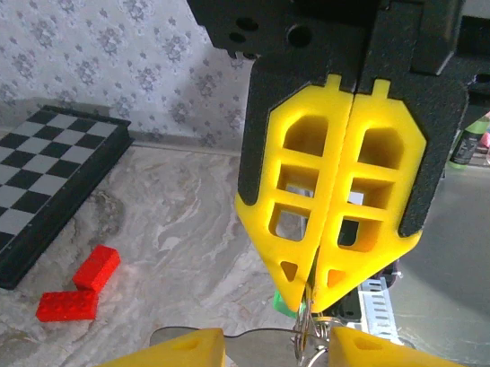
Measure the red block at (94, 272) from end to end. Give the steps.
Real size ≈ 6.2 cm
Edge pixels: (83, 289), (111, 248)
Apparent size = √((111 − 83)² + (289 − 248)²) = 50 px
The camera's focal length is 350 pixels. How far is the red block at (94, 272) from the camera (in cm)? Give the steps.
Distance from the camera = focal length × real size ÷ apparent size = 350 × 6.2 ÷ 50 = 43.4 cm
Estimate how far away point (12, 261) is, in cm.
45.0
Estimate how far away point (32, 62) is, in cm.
65.8
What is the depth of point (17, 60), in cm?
65.6
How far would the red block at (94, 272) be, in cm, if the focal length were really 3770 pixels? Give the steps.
Distance from the camera = focal length × real size ÷ apparent size = 3770 × 6.2 ÷ 50 = 467.5 cm
